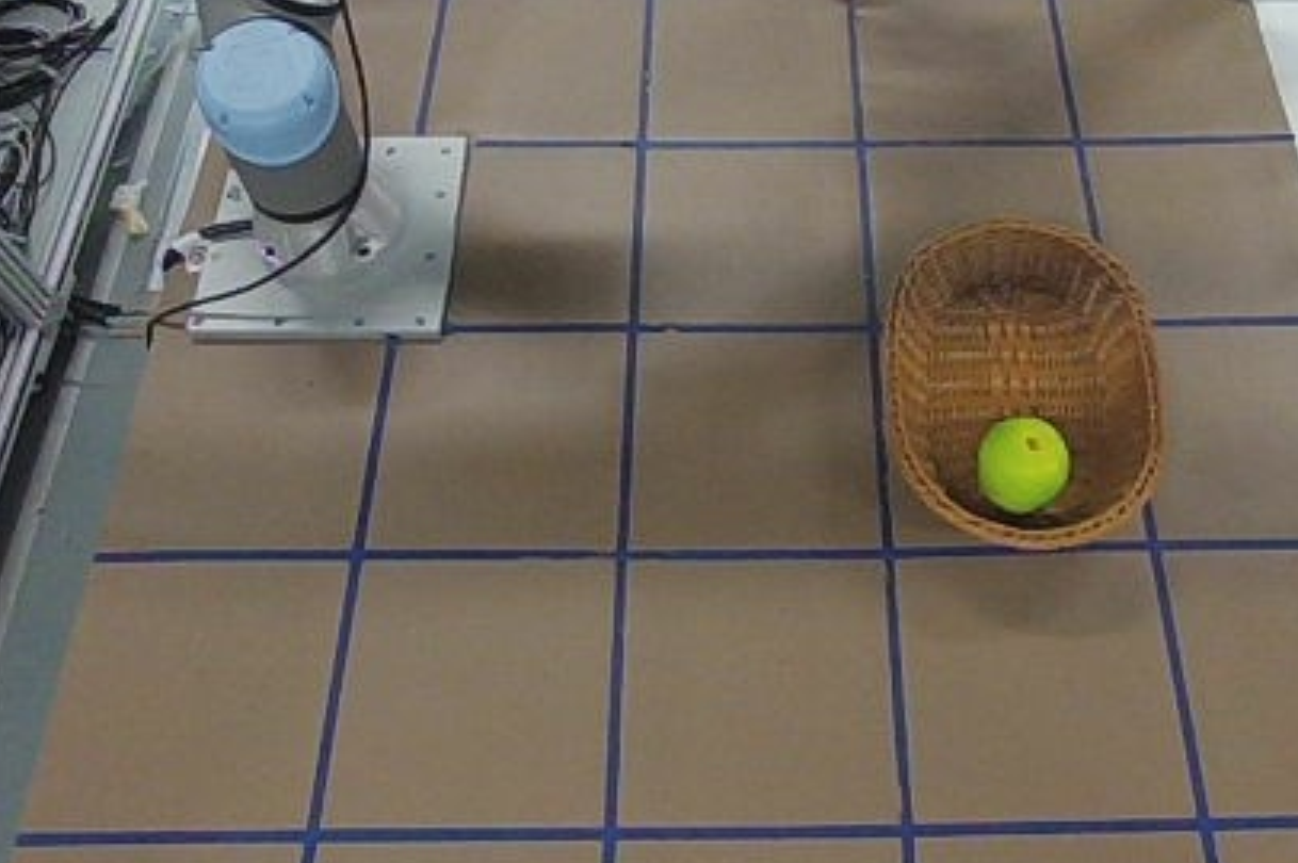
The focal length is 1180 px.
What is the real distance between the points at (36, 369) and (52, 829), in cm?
123.8
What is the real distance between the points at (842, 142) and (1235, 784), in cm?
74.4
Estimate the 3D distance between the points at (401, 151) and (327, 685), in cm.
57.8
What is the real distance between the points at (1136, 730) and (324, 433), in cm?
77.8
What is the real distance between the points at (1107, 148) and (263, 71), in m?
0.859
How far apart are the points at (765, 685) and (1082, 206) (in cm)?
61.3
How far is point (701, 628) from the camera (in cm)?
102.8
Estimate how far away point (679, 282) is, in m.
1.208
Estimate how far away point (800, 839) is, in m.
0.943
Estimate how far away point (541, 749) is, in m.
0.977
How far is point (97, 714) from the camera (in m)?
0.993
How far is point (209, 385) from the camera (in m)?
1.150
